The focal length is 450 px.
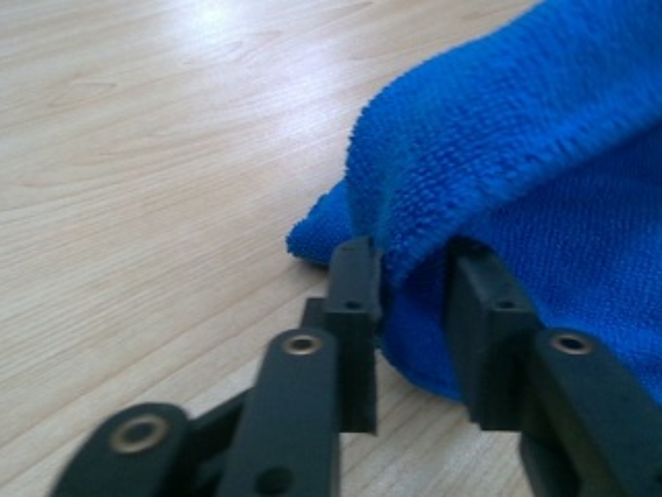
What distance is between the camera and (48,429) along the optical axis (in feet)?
0.432

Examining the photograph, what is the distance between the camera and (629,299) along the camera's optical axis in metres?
0.124

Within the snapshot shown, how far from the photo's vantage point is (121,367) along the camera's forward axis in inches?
5.61

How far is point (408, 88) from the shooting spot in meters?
0.097

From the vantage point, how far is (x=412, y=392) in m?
0.135

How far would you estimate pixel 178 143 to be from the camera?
0.682ft

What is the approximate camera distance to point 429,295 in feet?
0.374

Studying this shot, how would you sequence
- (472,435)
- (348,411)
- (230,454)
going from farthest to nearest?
1. (472,435)
2. (348,411)
3. (230,454)

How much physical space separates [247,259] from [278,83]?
0.376ft

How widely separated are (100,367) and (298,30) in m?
0.221

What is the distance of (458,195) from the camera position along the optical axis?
0.269ft

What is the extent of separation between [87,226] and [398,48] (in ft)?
0.626

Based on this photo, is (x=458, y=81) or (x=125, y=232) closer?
(x=458, y=81)

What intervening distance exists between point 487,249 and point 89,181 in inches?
6.67

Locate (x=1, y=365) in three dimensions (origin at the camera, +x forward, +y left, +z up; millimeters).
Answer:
(144, 100, -36)

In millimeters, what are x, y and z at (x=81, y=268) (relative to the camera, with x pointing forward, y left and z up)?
(166, 88, -7)

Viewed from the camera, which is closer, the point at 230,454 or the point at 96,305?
the point at 230,454

